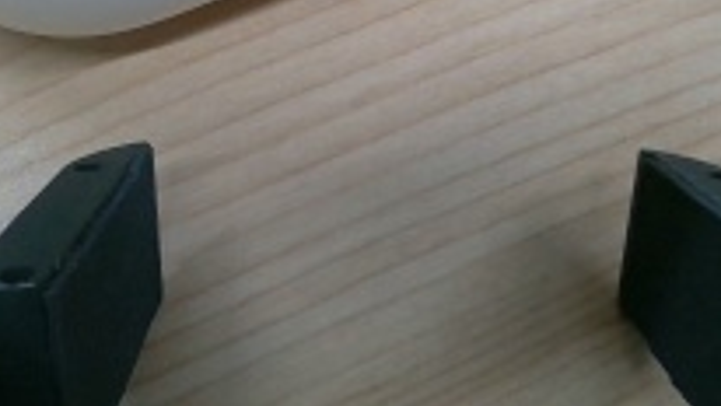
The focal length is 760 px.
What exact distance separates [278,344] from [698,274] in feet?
0.178

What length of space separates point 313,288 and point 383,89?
1.41 inches

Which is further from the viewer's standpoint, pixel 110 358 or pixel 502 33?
pixel 502 33

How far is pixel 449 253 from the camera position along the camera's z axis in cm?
11.3

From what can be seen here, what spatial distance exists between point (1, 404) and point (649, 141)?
0.099 metres

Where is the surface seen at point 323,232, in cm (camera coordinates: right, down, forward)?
(-0.6, 0.4, 11.3)

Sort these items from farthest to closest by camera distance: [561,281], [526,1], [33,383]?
[526,1] > [561,281] > [33,383]

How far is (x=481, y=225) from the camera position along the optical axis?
0.115 meters

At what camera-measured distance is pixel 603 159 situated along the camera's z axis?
0.396 ft

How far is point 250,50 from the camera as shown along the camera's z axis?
12.6 cm

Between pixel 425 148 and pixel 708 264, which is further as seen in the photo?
pixel 425 148

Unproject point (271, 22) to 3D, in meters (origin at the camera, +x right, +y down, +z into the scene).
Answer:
(-0.016, -0.031, 0.129)

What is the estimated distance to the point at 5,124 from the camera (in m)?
0.117

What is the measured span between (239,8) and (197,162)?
0.031 meters

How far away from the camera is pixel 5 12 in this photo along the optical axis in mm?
109

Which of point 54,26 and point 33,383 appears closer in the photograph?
point 33,383

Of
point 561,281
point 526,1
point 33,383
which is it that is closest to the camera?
point 33,383

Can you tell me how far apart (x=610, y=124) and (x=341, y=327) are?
5.5 centimetres

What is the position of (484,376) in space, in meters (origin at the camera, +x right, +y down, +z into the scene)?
(0.017, 0.023, 0.105)

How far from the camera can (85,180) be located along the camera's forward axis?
3.27 inches

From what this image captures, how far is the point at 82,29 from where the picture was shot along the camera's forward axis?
0.372ft

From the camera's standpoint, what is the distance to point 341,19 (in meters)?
0.130
